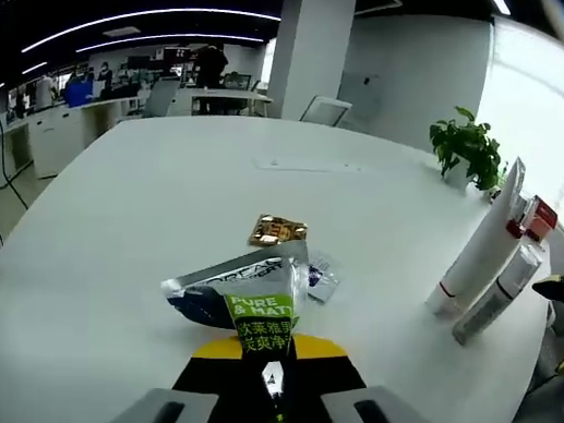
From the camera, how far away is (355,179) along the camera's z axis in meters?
0.500

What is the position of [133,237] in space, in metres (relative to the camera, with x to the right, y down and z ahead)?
(-0.171, 0.027, 0.226)

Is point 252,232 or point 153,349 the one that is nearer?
point 153,349

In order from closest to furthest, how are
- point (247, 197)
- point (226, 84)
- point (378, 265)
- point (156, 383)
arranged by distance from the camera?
point (156, 383)
point (378, 265)
point (247, 197)
point (226, 84)

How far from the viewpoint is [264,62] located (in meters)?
4.776

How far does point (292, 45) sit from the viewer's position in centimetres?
221.5

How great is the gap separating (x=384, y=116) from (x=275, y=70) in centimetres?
155.8

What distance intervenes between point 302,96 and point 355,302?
2847 mm

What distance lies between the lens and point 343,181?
47.3cm

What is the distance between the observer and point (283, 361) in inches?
3.40

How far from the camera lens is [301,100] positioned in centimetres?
263.8

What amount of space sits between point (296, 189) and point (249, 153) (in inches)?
7.42

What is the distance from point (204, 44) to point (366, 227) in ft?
19.518

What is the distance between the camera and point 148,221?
0.837 ft

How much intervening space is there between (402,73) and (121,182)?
323.2 cm

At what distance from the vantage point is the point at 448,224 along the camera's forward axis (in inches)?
16.61

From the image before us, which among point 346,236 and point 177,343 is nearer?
point 177,343

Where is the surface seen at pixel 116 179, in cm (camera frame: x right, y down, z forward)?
(-29.2, -6.4, 33.1)

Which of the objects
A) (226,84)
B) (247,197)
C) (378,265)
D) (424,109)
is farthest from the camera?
(226,84)

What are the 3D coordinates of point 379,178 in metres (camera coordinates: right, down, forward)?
(0.250, -0.089, 0.556)

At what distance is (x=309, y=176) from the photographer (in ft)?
1.519

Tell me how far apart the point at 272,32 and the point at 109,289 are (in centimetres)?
646.2

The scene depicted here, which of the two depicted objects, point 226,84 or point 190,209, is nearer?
point 190,209
